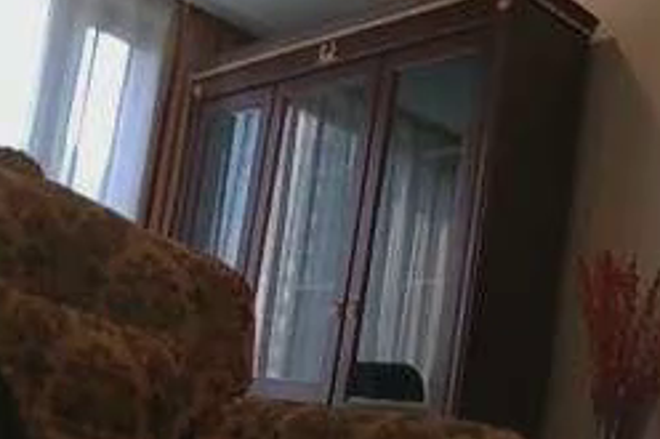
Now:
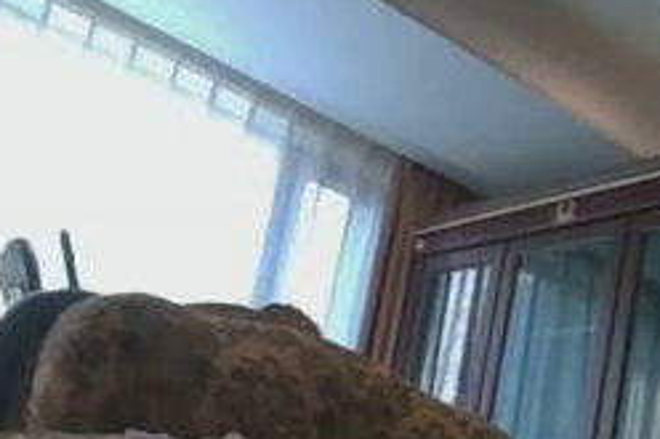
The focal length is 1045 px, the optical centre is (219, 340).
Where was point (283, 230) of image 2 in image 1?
[61, 76]
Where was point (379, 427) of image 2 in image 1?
[91, 261]
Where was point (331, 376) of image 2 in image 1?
[39, 214]
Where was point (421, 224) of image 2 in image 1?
[199, 69]
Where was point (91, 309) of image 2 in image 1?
out of view
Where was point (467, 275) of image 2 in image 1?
[240, 118]
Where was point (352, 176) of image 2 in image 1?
[130, 20]
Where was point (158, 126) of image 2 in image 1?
out of view
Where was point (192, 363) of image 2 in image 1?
out of view
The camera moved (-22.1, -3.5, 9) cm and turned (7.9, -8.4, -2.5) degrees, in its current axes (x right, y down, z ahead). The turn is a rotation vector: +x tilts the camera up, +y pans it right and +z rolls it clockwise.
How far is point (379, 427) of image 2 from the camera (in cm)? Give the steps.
In image 1: (91, 261)
Lens distortion: small
With the camera's turn undone = (91, 261) rotated by (-7.9, 8.4, 2.5) degrees = (245, 403)
Shift in x = 245 − 379 = -134 px
Pixels from centre = 245 − 219 = 26 px
Depth = (focal length × move right − pixels from centre × move ahead) / shift = (1045 × (-22.1) − 26 × 9) / (-134) = (-23094.5 − 234) / (-134) = -23328.5 / (-134) = 174.1 cm
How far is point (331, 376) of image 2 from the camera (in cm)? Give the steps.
In image 1: (39, 214)
Lens distortion: small
With the camera's turn undone = (39, 214) rotated by (-7.9, 8.4, 2.5) degrees = (197, 355)
Shift in x = 197 − 331 = -134 px
Pixels from centre = 197 − 219 = -22 px
Depth = (focal length × move right − pixels from centre × move ahead) / shift = (1045 × (-22.1) − (-22) × 9) / (-134) = (-23094.5 − (-198)) / (-134) = -22896.5 / (-134) = 170.9 cm
